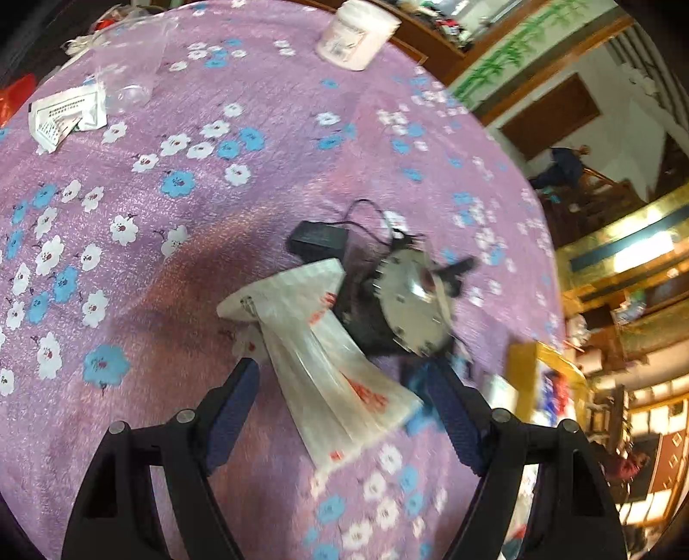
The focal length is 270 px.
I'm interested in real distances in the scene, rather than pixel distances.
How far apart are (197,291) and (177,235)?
0.124ft

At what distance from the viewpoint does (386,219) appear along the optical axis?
0.214 meters

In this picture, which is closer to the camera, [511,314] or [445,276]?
[445,276]

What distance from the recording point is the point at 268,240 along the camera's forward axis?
0.161m

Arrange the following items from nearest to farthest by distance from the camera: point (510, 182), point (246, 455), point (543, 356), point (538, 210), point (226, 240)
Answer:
1. point (246, 455)
2. point (226, 240)
3. point (543, 356)
4. point (510, 182)
5. point (538, 210)

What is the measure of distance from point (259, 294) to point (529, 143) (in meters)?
5.345

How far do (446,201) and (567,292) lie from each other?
2070 mm

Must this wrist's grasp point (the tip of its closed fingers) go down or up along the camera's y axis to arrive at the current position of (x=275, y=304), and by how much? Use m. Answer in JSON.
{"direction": "up", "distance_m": 0.028}

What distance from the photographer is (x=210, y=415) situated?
0.072 metres

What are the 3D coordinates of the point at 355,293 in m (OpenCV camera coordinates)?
(0.006, 0.002, 0.148)

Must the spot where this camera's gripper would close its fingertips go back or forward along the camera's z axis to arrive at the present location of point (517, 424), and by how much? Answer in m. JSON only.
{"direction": "back", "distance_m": 0.067}

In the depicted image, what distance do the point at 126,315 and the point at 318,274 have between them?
112 mm

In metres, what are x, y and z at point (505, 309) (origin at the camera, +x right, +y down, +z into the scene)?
(0.195, 0.024, 0.275)

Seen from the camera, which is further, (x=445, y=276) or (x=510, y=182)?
(x=510, y=182)

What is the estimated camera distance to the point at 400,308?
0.128 meters

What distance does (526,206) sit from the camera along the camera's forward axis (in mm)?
451

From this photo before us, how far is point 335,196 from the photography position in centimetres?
19.0

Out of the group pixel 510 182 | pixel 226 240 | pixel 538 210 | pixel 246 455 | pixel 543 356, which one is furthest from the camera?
pixel 538 210

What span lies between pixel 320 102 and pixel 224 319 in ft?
0.791

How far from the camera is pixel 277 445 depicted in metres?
0.127

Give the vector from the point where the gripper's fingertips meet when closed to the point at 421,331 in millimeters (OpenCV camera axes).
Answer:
(40, -13, 0)

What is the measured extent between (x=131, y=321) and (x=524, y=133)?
530.5cm

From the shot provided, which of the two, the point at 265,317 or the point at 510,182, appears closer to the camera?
the point at 265,317

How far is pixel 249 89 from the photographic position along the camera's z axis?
0.635ft

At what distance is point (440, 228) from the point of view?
25.2 cm

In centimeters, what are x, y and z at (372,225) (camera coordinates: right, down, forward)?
(2.3, -5.1, 20.4)

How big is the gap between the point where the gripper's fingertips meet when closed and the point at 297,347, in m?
0.026
